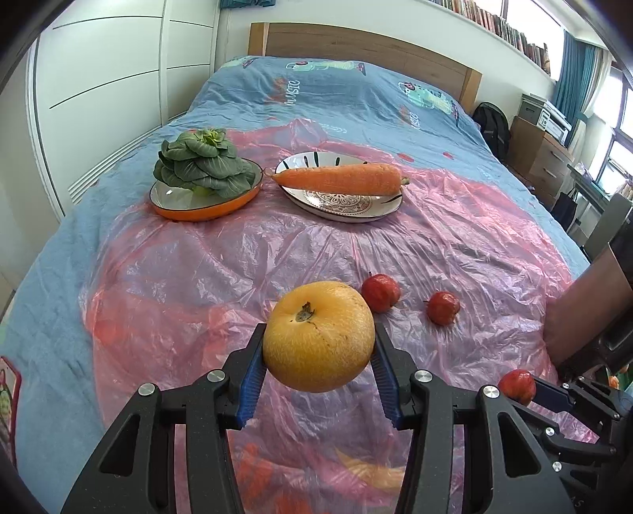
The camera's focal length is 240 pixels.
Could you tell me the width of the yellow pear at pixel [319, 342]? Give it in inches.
That'd be about 1.8 inches.

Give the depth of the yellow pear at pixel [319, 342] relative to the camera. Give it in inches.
That's 3.5 inches.

